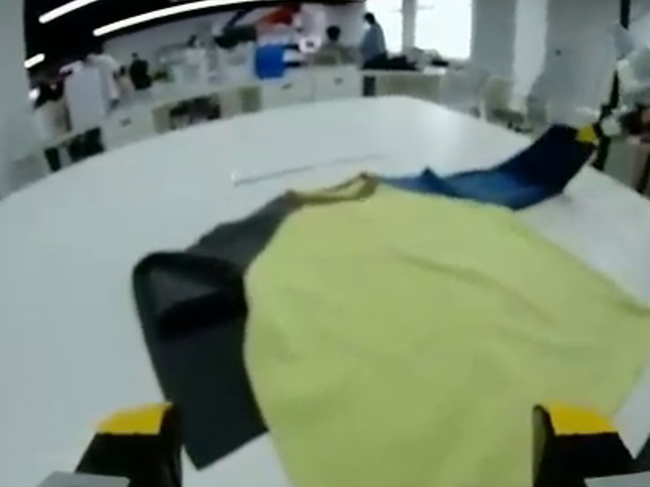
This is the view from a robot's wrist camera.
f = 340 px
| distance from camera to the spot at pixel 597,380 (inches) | 7.0 |
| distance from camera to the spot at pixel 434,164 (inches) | 21.9 |
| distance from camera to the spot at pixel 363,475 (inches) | 6.2 |
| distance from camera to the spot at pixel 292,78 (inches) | 87.3 |
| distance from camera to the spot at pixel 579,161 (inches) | 16.0 |
